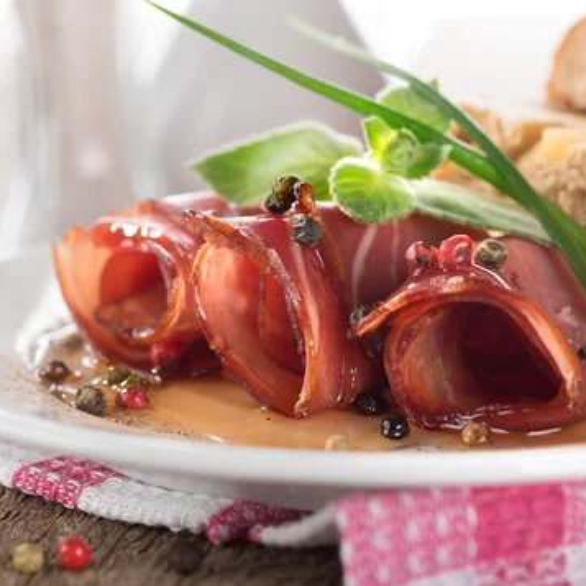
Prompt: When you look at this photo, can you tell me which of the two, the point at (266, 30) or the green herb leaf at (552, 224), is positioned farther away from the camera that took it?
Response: the point at (266, 30)

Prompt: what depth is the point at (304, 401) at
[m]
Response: 0.281 m

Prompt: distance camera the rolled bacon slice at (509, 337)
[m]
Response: 0.293 m

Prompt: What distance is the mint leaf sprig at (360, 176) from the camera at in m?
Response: 0.300 m

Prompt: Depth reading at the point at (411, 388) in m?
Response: 0.280 m

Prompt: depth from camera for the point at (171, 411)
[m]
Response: 0.293 m

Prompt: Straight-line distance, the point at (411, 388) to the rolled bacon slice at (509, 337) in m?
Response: 0.023 m

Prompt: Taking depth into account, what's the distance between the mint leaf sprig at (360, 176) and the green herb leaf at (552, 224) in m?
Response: 0.034 m

